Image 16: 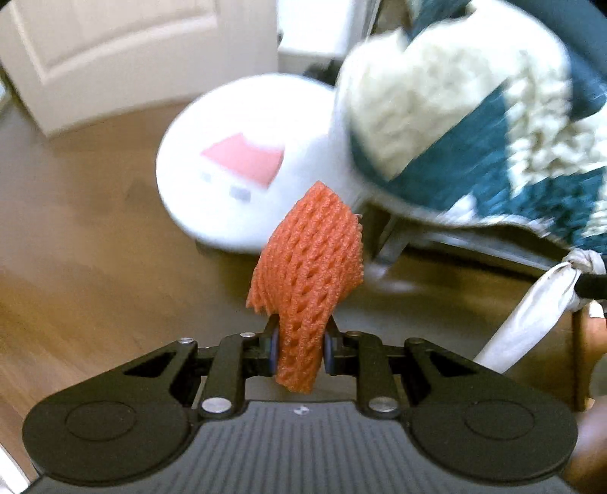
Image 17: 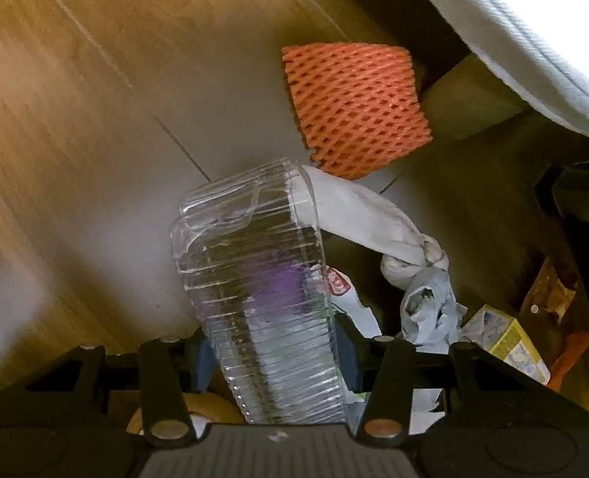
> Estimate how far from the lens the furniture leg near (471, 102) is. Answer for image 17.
0.186 meters.
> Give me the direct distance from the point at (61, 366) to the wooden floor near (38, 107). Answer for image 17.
Just about 0.220 meters.
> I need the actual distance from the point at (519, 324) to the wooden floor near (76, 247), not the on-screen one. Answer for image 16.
Just about 0.670 meters.
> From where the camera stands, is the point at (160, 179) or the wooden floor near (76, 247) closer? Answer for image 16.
Closer: the point at (160, 179)
